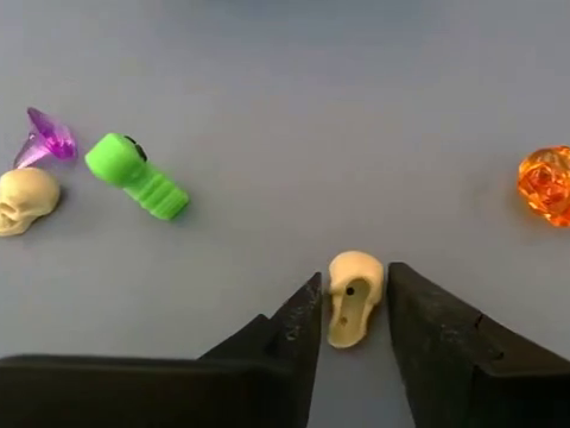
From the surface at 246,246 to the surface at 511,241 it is 7cm.
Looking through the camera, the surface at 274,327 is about 7cm away.
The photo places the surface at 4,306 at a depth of 12cm.
